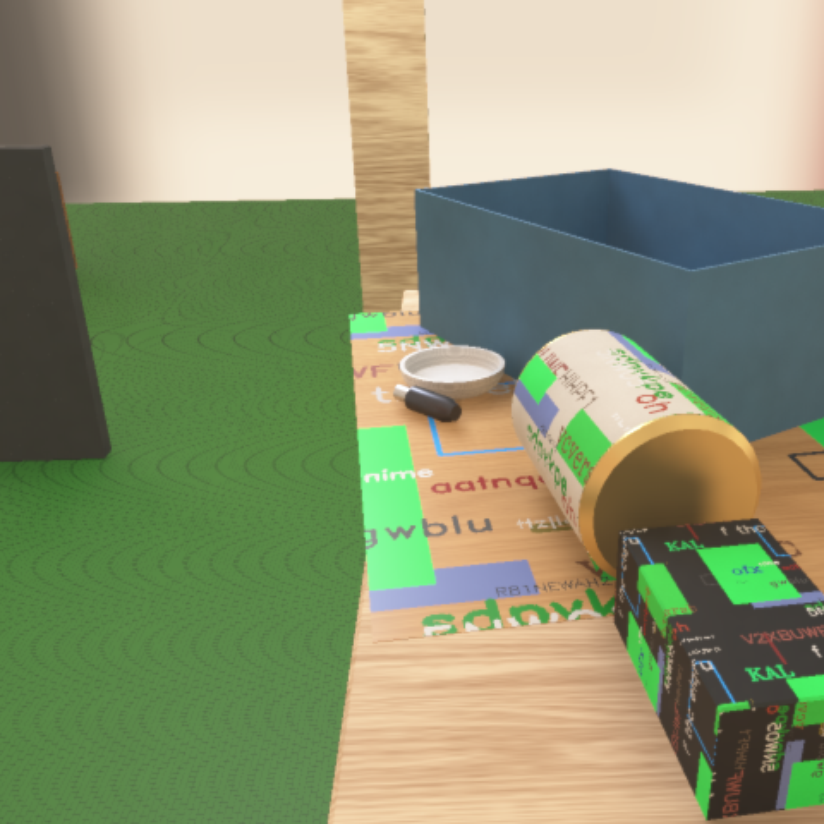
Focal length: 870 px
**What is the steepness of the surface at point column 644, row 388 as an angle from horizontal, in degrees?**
3

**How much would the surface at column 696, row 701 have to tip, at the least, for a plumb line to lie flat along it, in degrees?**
0

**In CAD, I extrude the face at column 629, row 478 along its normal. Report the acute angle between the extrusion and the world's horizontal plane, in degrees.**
0

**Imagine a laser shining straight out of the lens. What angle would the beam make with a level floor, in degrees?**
24

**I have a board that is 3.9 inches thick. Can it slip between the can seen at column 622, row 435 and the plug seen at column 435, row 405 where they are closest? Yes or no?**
no

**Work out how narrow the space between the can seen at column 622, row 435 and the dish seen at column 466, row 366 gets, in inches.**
3.7

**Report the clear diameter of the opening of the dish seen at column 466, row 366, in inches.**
2.4

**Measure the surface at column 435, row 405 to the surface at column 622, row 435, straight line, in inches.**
7.4

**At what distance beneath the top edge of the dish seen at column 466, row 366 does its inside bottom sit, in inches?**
0.4

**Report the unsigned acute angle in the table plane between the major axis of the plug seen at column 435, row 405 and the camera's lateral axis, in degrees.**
47

